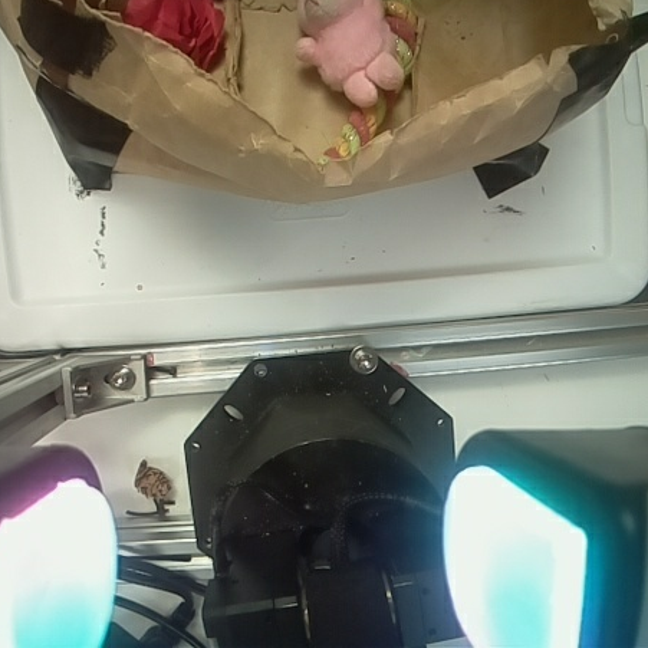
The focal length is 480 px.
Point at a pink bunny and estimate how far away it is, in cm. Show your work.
Pixel: (348, 43)
Edges: (300, 39), (383, 18)
Apparent span = sqrt((383 - 300)^2 + (39 - 18)^2) = 86 px
Physical span ≈ 4.6 cm
Distance from the camera = focal length * physical span / apparent span = 480 * 4.6 / 86 = 25.7 cm
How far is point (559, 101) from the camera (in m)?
0.159
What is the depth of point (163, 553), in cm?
29.8
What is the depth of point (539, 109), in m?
0.159
